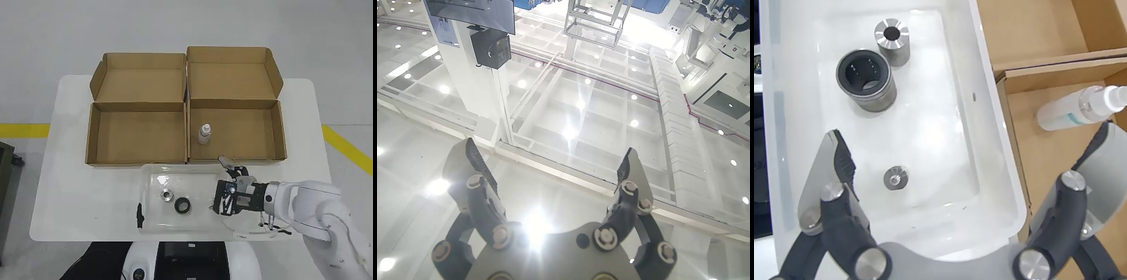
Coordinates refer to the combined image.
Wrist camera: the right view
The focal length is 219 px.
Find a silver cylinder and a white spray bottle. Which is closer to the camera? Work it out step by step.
Silver cylinder: pixel (892, 41), depth ≈ 24.5 cm
White spray bottle: pixel (1089, 107), depth ≈ 21.5 cm
Compare the depths: 21.5 < 24.5
Closer to the camera: white spray bottle
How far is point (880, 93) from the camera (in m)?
0.22
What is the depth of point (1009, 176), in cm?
19.6
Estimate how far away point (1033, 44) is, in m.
0.33
